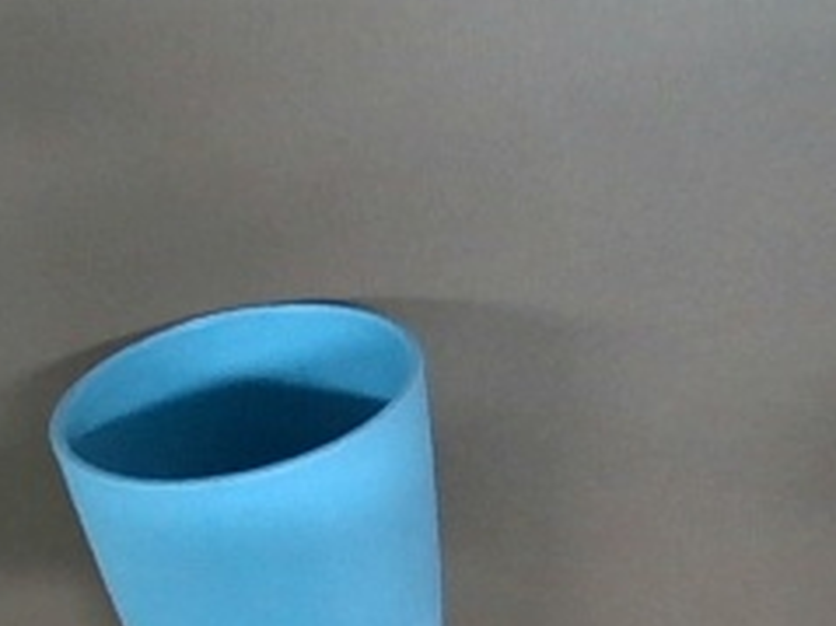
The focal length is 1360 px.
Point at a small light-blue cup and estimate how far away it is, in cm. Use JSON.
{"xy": [229, 522], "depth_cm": 26.0}
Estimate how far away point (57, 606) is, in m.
0.345
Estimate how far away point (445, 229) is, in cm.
30.0
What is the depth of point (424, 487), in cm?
28.7
